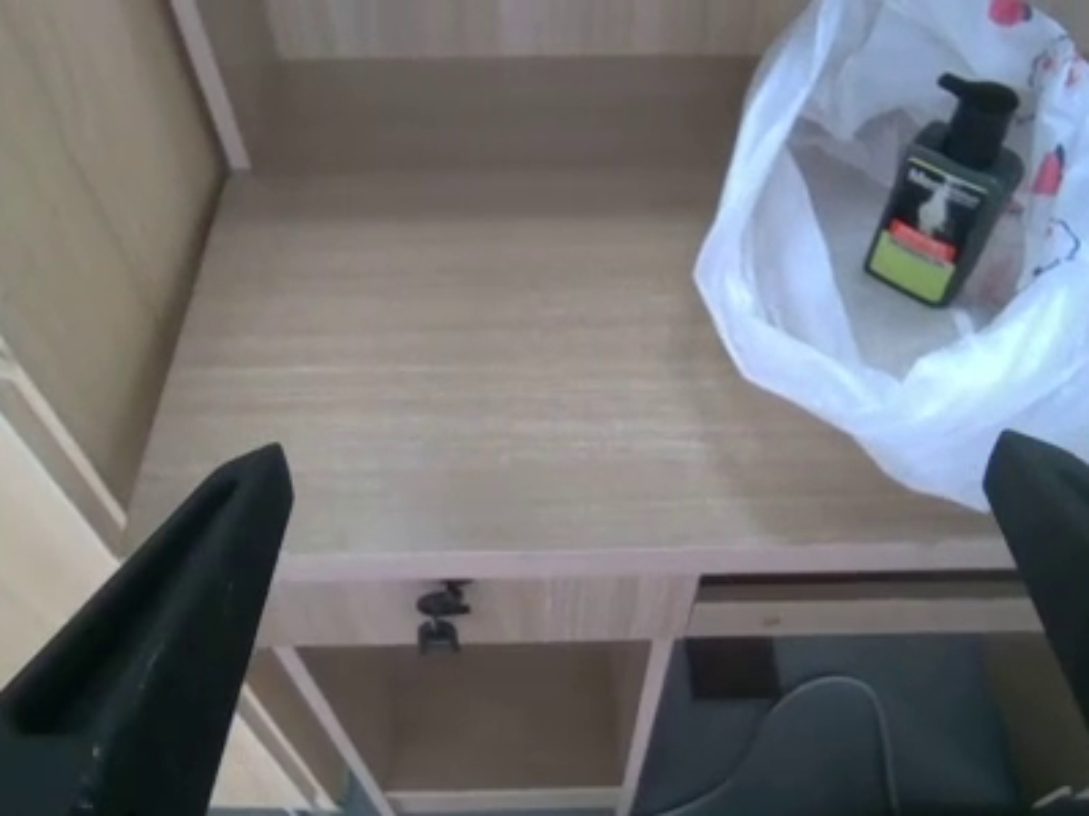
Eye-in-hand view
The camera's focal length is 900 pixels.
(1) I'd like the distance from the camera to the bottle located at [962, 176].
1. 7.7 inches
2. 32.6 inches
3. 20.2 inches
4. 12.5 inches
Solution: 3
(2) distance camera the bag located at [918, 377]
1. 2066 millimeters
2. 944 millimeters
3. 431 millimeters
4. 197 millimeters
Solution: 3
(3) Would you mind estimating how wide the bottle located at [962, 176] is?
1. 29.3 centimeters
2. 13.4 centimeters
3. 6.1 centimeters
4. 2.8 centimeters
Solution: 3
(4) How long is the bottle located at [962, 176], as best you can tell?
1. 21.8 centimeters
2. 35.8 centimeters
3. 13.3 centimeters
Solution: 3
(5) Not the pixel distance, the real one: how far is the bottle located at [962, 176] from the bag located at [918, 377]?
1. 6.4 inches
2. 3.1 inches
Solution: 1
